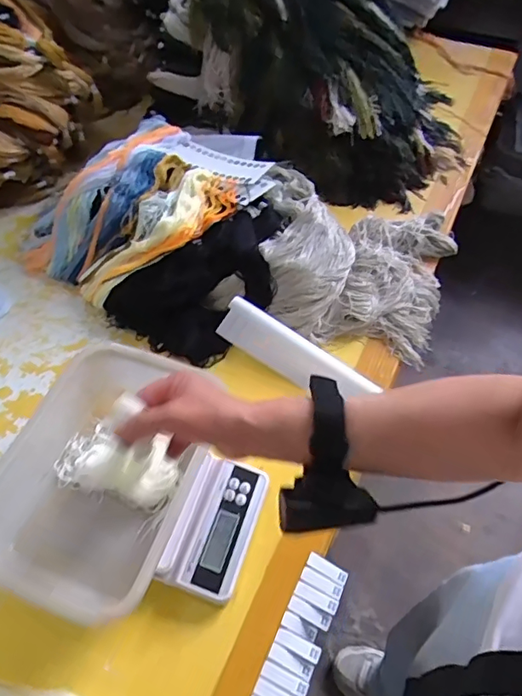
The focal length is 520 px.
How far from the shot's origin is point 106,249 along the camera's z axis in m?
0.836

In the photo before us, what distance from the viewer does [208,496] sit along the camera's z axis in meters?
0.613

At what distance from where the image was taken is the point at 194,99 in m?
1.000

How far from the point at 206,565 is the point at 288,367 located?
28.7cm

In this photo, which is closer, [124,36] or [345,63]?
[345,63]

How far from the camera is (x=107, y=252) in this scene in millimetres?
829

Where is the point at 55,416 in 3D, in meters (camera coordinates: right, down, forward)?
(-0.247, 0.081, 0.627)

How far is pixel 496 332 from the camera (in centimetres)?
168.0

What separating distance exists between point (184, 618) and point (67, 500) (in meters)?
0.186

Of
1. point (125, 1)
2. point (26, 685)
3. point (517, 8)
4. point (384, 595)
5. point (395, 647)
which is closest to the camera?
point (26, 685)

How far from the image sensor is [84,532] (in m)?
0.582

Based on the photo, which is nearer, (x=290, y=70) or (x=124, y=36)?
(x=290, y=70)

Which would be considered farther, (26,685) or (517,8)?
(517,8)

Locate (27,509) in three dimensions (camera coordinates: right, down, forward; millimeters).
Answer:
(-265, 183, 593)

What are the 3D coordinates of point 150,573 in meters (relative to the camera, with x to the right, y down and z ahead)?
(-0.113, 0.230, 0.535)

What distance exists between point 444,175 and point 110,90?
0.821 meters

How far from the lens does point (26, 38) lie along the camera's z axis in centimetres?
86.1

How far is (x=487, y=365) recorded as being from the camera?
1.642 m

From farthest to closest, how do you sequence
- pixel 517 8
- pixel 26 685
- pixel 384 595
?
pixel 517 8 > pixel 384 595 > pixel 26 685

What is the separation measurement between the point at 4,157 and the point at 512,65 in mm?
1352

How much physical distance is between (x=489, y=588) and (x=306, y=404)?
12.20 inches

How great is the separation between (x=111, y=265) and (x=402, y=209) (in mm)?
563

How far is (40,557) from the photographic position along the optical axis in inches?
22.42
